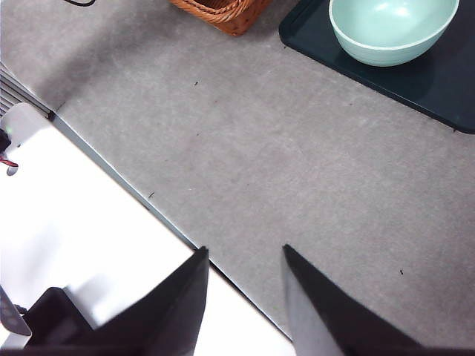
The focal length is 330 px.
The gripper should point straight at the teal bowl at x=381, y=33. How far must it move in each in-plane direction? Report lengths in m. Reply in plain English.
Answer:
The end effector points straight at the teal bowl after shifting 0.159 meters right and 0.087 meters up.
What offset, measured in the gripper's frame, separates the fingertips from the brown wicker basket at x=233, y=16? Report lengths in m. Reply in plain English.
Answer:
Relative to the gripper's fingertips, the brown wicker basket is positioned 0.012 meters left, 0.104 meters up and 0.321 meters forward.
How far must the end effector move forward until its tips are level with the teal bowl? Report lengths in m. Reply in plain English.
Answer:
Depth-wise, along the approach, the teal bowl lies in front of the fingers by 0.316 meters.
